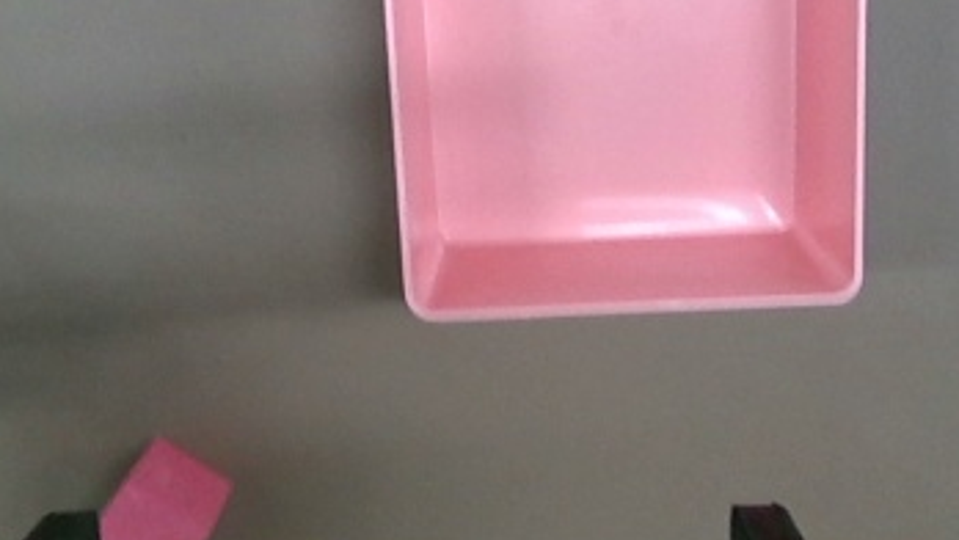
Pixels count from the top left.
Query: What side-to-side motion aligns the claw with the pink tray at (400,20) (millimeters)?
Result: Left: 32 mm.
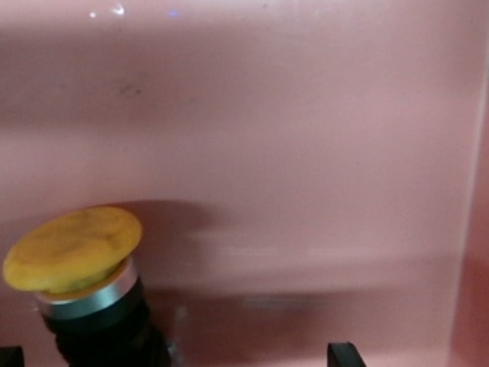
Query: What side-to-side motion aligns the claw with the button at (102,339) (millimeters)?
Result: Left: 19 mm.
